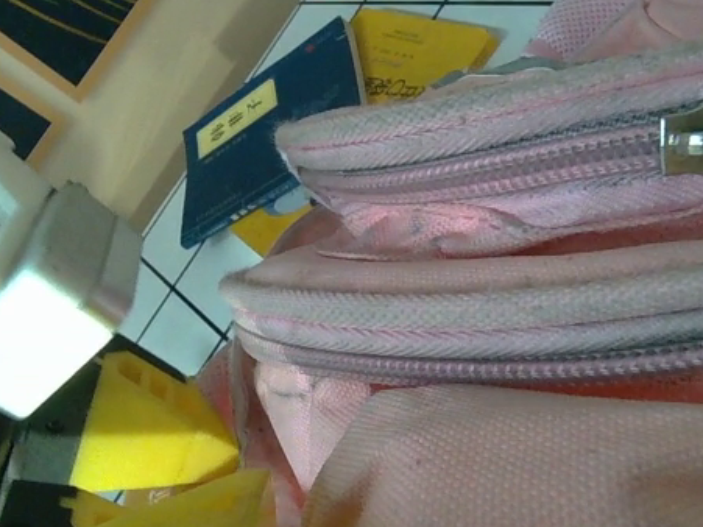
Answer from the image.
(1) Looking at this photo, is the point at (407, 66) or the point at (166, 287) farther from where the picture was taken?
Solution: point at (166, 287)
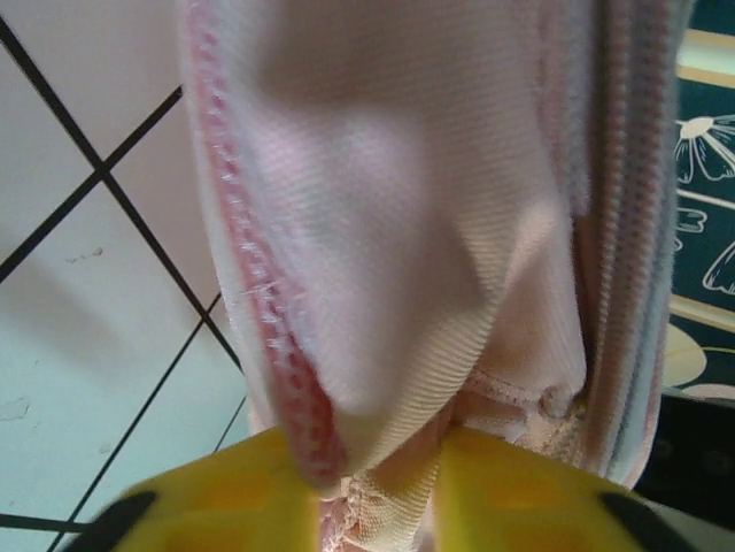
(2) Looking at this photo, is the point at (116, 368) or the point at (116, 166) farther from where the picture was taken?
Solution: point at (116, 368)
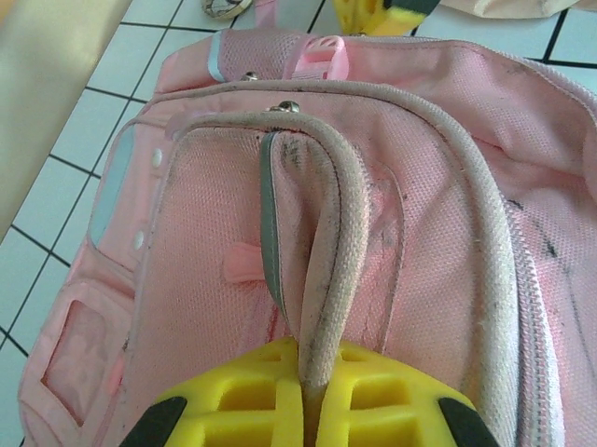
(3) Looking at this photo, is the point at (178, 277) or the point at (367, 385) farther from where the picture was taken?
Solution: point at (178, 277)
